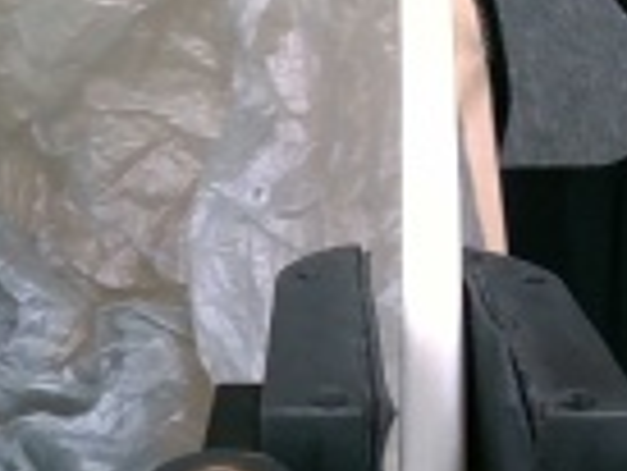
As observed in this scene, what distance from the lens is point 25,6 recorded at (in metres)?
0.21

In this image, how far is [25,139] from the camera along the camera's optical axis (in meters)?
0.24

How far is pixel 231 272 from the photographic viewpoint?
0.19m

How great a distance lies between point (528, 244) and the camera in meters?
0.57

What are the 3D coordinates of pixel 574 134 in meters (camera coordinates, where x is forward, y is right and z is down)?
(1.200, 0.315, -0.120)

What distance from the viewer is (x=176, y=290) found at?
22.9 centimetres

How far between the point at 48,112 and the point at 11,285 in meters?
0.04

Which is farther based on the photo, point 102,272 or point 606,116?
point 606,116

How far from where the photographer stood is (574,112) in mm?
1214

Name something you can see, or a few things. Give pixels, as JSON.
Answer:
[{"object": "cream rim ring", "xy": [414, 80]}]

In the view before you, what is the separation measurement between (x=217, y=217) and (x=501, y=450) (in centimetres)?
11.6

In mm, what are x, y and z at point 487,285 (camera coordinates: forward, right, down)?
(98, 17, 5)

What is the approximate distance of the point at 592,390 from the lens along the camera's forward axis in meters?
0.08

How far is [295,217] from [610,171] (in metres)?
0.45

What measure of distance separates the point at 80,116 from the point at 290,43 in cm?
6.6

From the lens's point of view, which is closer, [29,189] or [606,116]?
[29,189]

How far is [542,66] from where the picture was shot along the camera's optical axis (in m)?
1.25
